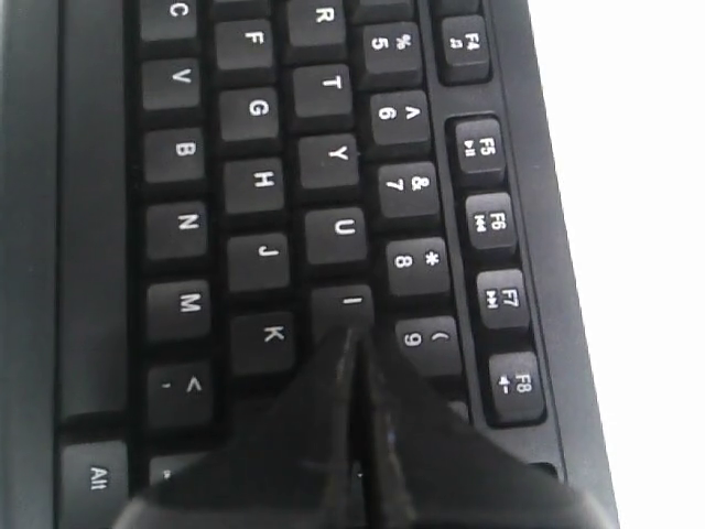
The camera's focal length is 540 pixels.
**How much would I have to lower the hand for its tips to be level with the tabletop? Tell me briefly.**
The tips are 1.7 centimetres up.

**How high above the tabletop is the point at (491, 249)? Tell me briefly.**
It's 1.5 centimetres up.

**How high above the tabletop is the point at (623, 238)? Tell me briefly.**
It's 0.0 centimetres up.

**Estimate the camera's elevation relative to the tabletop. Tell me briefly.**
It's 14.0 centimetres up.

